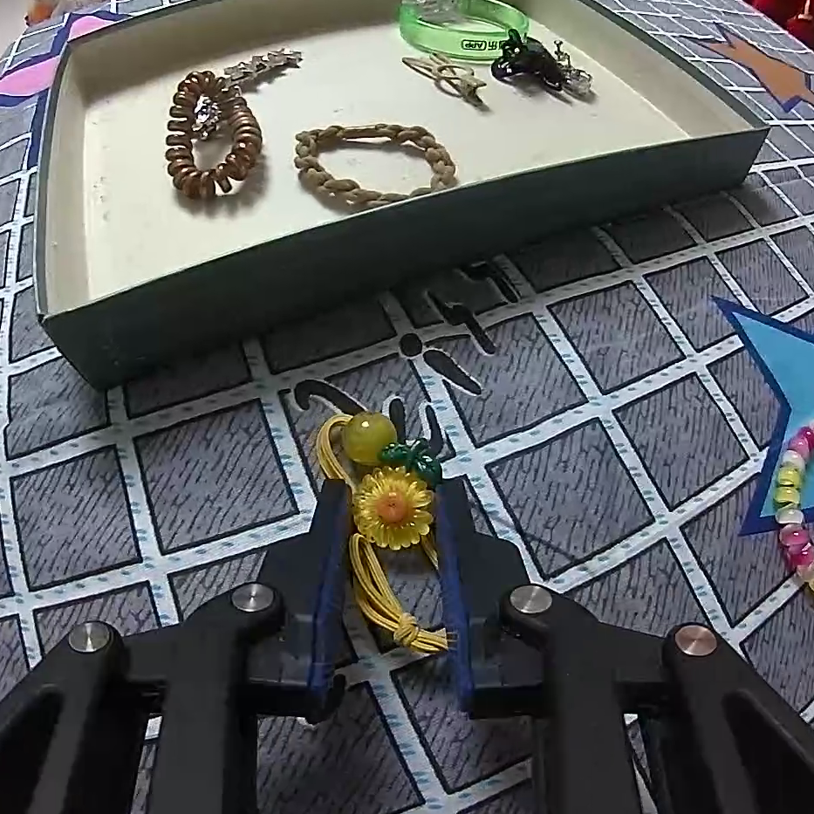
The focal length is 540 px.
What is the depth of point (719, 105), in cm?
20.9
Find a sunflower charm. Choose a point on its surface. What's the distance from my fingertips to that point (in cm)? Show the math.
Where the fingertips would meet: pixel (394, 498), depth ~ 13.1 cm
Sunflower charm: pixel (391, 502), depth ~ 12.2 cm
Ahead = object depth - fingertip depth = 12.2 - 13.1 = -0.9 cm
Right of the fingertips ~ -0.1 cm
Down from the fingertips ~ -0.1 cm
Total distance = sqrt(ahead**2 + right**2 + down**2) = sqrt((-0.9)**2 + (-0.1)**2 + (-0.1)**2) = 0.9 cm
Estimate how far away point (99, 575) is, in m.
0.116
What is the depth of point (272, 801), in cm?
9.0
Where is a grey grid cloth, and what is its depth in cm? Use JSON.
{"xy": [605, 413], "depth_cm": 14.8}
